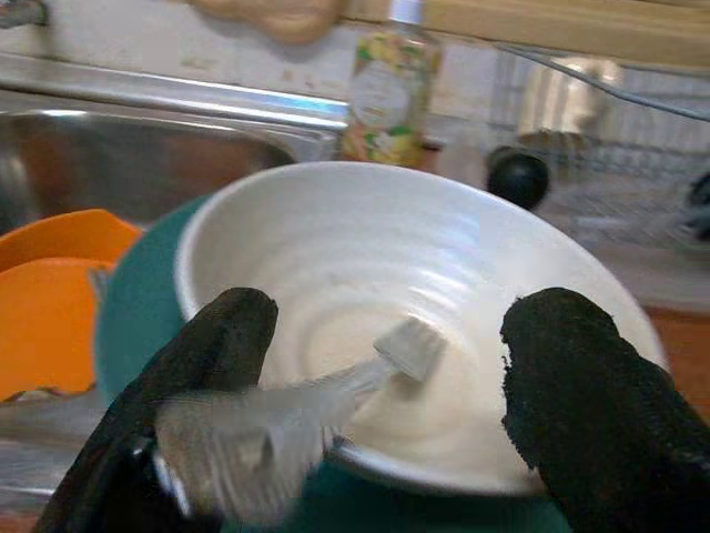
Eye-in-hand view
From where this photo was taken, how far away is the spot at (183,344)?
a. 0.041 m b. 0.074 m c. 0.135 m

b

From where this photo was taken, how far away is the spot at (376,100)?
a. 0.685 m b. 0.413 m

b

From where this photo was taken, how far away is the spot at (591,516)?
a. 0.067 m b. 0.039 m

a

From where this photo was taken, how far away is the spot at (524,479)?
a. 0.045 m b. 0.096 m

b

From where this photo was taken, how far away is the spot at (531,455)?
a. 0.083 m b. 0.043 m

a

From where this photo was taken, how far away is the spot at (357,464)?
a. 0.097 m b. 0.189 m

a

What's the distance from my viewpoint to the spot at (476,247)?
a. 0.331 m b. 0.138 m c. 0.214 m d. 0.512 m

c

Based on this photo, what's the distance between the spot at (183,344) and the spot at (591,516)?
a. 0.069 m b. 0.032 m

a

